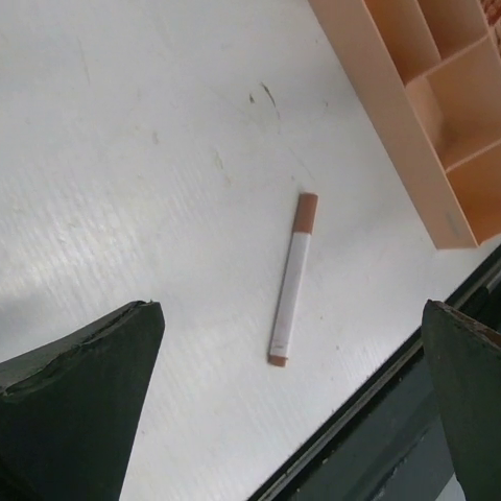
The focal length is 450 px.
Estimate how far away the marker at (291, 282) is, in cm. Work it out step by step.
True size: about 12.2 cm
Edges: (276, 366), (309, 193)
Apparent size = sqrt((309 - 276)^2 + (366 - 193)^2) = 176 px
Distance = focal length * true size / apparent size = 450 * 12.2 / 176 = 31.2 cm
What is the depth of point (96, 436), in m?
0.10
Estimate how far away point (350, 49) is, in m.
0.35
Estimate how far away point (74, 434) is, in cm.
9.3
